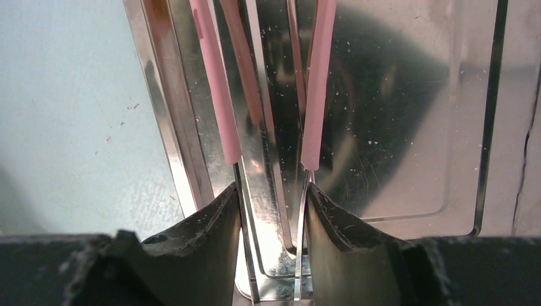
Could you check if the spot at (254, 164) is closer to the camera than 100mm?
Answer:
no
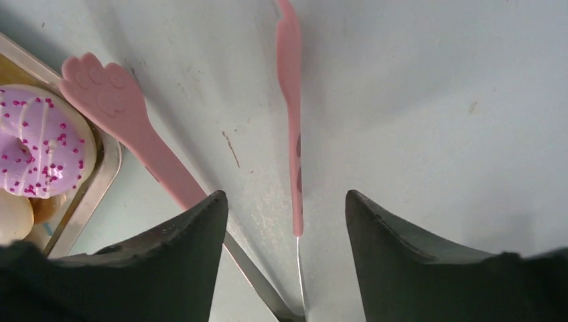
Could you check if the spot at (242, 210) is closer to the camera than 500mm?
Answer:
yes
